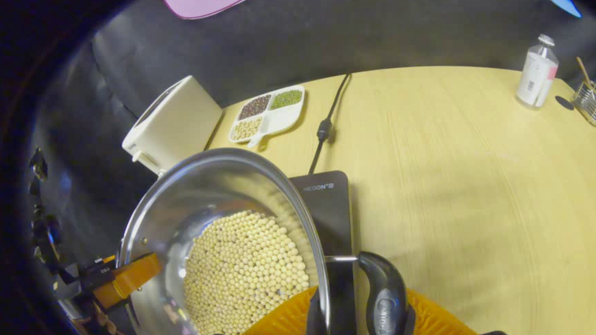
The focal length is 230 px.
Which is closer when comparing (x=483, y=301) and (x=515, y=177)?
(x=483, y=301)

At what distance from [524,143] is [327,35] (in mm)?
441

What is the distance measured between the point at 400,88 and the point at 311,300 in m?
0.39

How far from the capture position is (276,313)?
0.312ft

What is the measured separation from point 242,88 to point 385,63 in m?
0.36

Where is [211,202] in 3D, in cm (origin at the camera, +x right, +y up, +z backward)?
(-11.0, -4.4, -25.8)

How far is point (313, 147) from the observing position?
0.32m

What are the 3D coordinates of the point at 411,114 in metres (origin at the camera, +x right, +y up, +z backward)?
(0.167, 0.100, -0.297)

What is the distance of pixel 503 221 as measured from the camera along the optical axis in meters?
0.15

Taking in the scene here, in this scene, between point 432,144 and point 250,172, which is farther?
point 432,144

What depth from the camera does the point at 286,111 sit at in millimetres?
411

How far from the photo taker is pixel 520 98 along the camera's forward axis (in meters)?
0.24

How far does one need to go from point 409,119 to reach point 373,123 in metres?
0.06

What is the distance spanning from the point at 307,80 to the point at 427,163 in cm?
39.0

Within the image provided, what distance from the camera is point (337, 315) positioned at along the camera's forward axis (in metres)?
0.15

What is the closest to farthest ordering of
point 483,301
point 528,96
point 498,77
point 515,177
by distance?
point 483,301
point 515,177
point 528,96
point 498,77

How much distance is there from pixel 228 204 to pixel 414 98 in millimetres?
334

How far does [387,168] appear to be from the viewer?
0.837 feet

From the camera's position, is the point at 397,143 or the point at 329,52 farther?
the point at 329,52

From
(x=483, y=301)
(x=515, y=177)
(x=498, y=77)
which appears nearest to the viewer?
(x=483, y=301)

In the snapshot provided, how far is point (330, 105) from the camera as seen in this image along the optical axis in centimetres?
38.2

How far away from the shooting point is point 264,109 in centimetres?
44.9

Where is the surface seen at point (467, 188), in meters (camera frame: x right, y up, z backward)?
(0.192, -0.021, -0.196)
